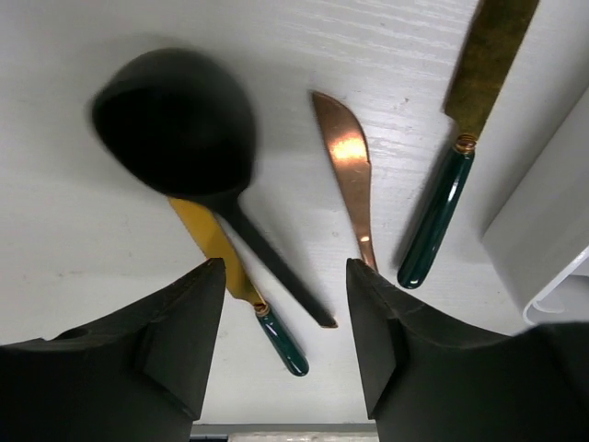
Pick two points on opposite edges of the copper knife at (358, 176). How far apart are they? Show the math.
Real span ≈ 1.4 cm
Opposite edges: (338, 183), (371, 172)
Span in the image = √((371 − 338)² + (183 − 172)²) = 35 px
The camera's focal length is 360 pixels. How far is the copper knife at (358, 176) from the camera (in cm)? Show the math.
Depth = focal length × real span / span in the image = 360 × 1.4 / 35 = 14.4 cm
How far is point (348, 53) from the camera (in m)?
0.116
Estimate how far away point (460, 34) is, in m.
0.114
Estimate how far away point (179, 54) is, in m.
0.112
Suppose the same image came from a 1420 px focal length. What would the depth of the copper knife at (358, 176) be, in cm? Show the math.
Depth = focal length × real span / span in the image = 1420 × 1.4 / 35 = 56.8 cm
